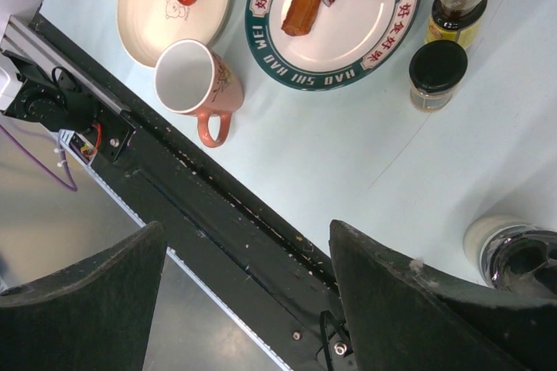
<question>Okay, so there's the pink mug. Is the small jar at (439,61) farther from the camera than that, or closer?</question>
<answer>closer</answer>
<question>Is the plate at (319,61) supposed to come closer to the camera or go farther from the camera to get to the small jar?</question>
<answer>closer</answer>
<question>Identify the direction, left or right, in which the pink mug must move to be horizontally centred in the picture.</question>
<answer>right</answer>
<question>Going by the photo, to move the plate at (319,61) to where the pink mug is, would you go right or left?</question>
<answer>left</answer>
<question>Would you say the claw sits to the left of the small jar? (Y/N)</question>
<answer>Y</answer>
